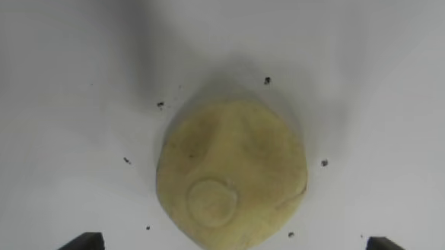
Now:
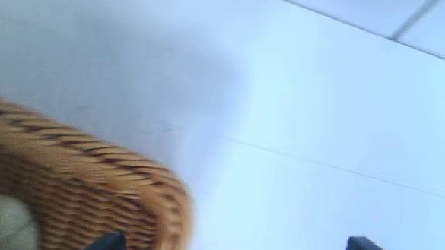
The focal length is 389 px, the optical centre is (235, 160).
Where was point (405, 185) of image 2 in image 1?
out of view
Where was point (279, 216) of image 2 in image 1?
out of view
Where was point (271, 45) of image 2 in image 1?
out of view
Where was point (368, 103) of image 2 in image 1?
out of view
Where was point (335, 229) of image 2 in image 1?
out of view
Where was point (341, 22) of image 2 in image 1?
out of view
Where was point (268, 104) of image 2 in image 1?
out of view
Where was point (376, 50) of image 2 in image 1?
out of view
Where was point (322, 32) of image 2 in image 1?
out of view
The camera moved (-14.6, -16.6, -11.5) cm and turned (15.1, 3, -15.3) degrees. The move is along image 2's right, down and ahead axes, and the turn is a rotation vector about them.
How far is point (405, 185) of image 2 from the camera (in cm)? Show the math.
Same point in image 1: out of view, so can't triangulate
Estimated depth ≈ 30.3 cm
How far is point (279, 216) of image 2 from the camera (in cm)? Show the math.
Same point in image 1: out of view, so can't triangulate
Estimated depth ≈ 30.0 cm
